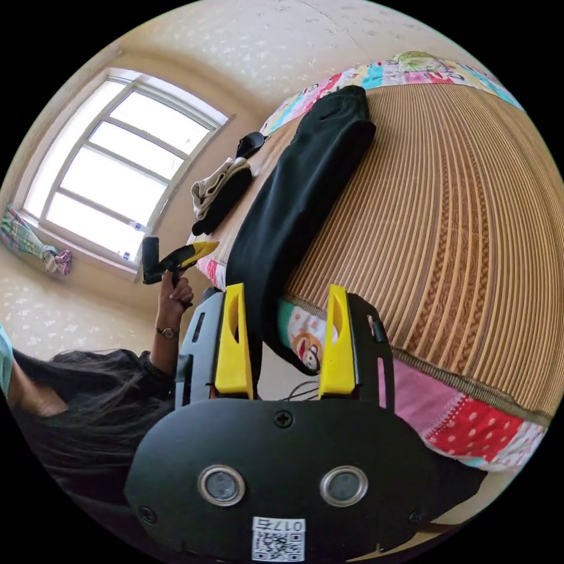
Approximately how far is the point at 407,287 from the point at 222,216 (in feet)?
2.20

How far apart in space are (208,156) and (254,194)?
1.23 m

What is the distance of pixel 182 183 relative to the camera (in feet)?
3.81

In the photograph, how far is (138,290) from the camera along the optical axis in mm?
1177

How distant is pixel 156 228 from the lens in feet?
3.79

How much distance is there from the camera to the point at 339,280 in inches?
7.56

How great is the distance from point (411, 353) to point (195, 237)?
948mm

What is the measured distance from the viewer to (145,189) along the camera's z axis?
109.9cm

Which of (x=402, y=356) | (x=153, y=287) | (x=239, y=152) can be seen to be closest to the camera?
(x=402, y=356)

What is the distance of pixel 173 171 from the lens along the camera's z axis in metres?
1.20

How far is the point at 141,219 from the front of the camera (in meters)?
1.15

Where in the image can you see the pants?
[296, 194]

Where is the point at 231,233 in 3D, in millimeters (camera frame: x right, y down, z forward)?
(-159, -155, 510)

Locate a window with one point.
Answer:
(114, 174)

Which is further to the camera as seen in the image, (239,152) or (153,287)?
(153,287)

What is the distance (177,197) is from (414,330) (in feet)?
5.43

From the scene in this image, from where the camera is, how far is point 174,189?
1144mm

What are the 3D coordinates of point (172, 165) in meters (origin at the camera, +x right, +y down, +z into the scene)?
(-1.035, -1.122, 1.177)
